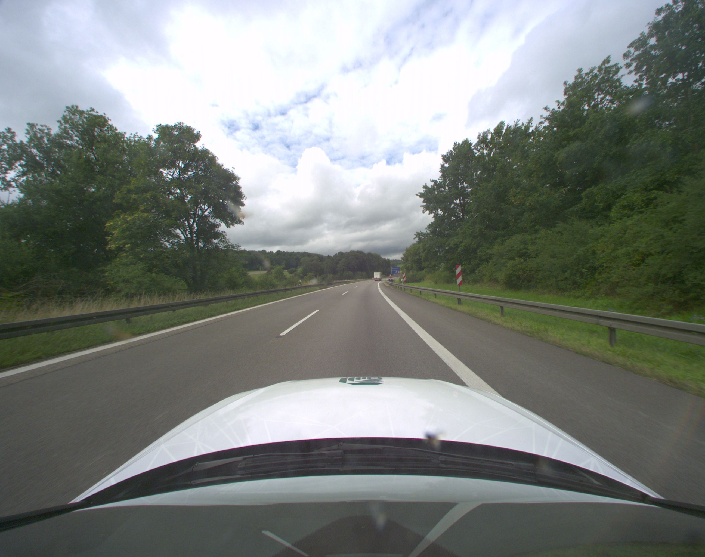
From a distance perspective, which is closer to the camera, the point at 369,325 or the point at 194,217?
the point at 369,325

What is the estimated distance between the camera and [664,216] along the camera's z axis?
8.72 meters

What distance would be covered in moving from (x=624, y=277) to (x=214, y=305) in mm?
16316

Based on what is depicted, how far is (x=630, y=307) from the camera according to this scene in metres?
9.08

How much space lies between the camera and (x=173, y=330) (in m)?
8.09

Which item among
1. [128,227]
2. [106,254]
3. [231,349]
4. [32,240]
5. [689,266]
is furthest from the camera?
[106,254]

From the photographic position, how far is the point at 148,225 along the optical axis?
15063mm

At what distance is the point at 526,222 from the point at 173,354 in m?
22.6

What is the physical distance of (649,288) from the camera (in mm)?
9205

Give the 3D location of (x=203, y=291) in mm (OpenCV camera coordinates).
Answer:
(-10613, 1000, 18218)

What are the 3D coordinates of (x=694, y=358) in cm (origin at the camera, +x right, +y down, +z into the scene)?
(547, 130, 428)

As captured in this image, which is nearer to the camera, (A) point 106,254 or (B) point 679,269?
(B) point 679,269

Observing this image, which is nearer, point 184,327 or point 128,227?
point 184,327

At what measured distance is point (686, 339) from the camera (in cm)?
403

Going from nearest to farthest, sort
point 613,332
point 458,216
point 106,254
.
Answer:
1. point 613,332
2. point 106,254
3. point 458,216

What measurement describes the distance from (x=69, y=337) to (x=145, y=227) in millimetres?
11160

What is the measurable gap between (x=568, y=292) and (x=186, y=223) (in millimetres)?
24143

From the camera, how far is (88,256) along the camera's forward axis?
2082 cm

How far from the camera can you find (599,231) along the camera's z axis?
11912 millimetres

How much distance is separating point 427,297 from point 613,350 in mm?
13369

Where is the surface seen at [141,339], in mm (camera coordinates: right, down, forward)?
(-5678, 1612, 6950)

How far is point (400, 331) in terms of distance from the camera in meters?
7.42

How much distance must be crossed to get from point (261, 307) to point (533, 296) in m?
14.7
